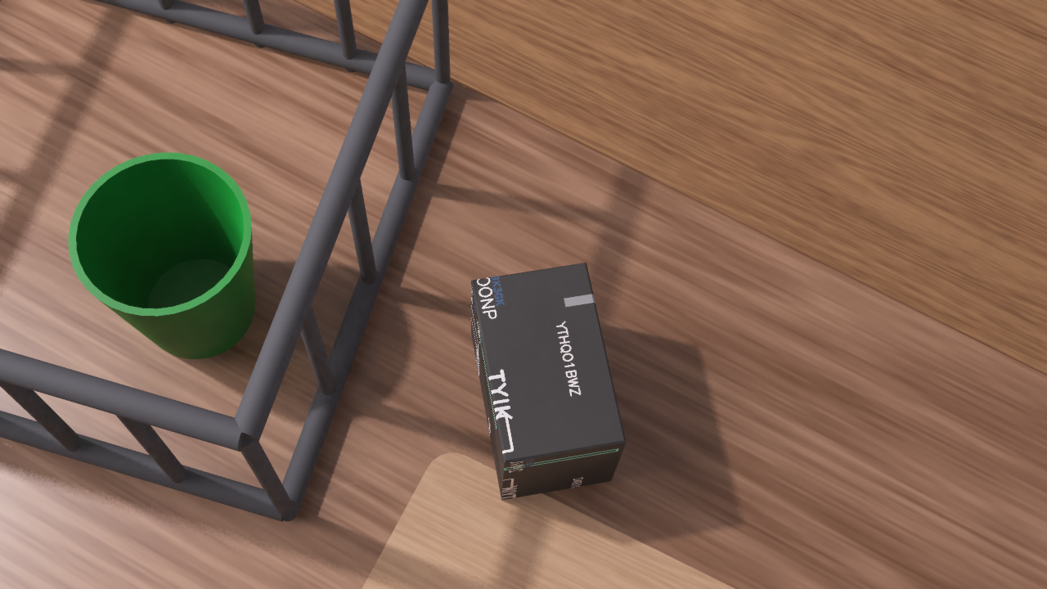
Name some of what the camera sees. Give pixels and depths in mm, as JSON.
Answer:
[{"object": "box", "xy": [545, 380], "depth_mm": 504}]

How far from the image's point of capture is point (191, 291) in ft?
1.886

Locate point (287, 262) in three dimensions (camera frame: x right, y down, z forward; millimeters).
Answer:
(-107, -15, 586)

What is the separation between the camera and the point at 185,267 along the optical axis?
579 mm

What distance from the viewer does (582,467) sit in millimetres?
520

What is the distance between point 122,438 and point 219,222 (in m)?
0.101

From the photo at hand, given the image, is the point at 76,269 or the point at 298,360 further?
the point at 298,360

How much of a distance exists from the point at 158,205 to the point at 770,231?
0.966 metres

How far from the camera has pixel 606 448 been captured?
0.500 m

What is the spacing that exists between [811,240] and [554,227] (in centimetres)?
86.4

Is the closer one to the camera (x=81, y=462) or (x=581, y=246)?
(x=81, y=462)

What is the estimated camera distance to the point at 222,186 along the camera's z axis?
52.0cm

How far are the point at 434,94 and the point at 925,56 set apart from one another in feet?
3.433

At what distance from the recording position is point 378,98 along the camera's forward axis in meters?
0.485

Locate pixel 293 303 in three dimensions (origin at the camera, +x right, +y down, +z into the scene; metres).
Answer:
(-0.080, 0.003, 0.452)

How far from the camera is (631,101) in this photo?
1468 millimetres

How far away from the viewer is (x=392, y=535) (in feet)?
1.770

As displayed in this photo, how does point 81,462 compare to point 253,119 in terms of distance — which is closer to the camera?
point 81,462
